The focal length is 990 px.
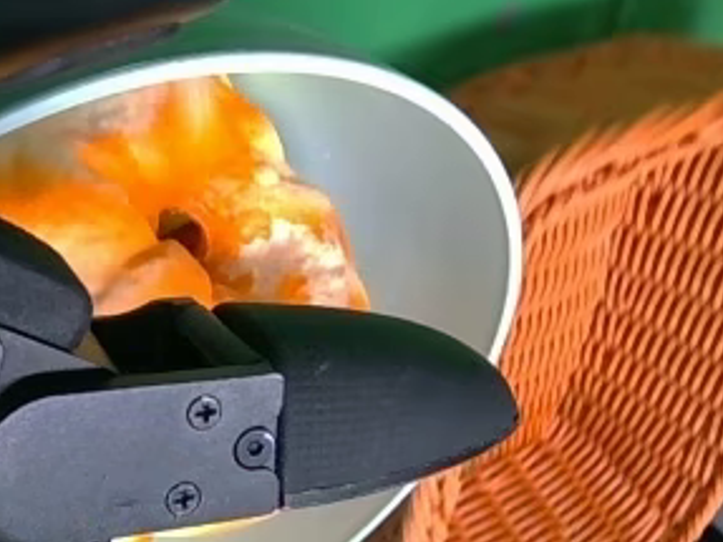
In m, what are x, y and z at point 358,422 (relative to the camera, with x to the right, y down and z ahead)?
(-0.001, 0.020, 0.130)

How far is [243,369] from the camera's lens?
118 mm

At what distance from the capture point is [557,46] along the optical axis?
0.360 meters

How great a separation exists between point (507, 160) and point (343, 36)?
0.227 feet

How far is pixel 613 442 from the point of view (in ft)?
1.635

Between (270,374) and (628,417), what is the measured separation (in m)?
0.398

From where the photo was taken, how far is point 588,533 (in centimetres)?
49.6

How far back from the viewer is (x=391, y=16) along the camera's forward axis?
1.015 feet

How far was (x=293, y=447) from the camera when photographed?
0.124 metres

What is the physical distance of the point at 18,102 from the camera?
0.132 meters

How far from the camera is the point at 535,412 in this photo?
0.496 meters

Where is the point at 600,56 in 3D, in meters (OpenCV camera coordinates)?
(0.081, -0.074, 0.348)

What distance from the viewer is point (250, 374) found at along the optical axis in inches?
4.61

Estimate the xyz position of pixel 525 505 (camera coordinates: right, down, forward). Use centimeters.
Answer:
(8.0, 11.6, 49.8)
